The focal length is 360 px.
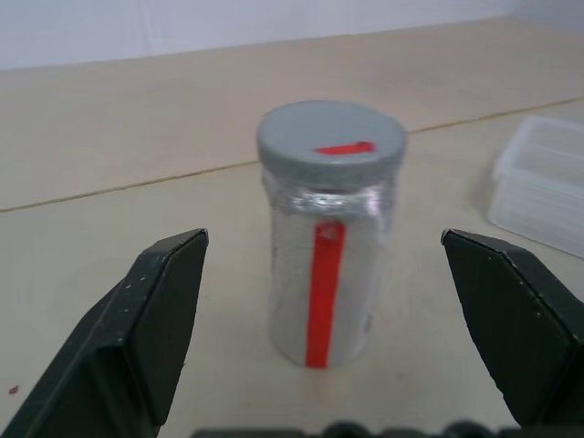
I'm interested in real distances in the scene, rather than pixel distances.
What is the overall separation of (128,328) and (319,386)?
4.47 inches

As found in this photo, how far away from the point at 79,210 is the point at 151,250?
0.210 metres

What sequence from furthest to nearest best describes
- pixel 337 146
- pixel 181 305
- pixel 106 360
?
pixel 337 146 → pixel 181 305 → pixel 106 360

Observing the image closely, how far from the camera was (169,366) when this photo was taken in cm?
7.3

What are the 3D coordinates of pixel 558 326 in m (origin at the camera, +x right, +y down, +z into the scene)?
(0.046, 0.018, 0.061)

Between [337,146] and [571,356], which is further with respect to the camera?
[337,146]

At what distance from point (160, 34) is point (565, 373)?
2.119ft

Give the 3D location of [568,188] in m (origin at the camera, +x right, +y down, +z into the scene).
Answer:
(0.164, -0.019, 0.211)

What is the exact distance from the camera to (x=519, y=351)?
0.230ft

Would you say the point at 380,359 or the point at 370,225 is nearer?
the point at 370,225

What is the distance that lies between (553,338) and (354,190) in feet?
0.202

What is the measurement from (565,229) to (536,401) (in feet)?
0.659

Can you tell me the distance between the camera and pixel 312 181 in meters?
0.108

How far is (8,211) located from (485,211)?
33.8 centimetres

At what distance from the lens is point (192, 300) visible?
9.1 centimetres

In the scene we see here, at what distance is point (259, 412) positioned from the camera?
143mm

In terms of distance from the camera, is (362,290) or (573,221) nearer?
(362,290)

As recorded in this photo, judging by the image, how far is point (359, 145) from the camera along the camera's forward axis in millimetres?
110

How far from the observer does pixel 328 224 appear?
4.54 inches

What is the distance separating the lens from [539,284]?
68 millimetres

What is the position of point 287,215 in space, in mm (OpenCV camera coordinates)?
(-1, -2, 119)

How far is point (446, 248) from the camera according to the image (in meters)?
0.102

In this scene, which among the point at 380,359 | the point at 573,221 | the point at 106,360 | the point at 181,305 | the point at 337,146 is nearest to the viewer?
the point at 106,360
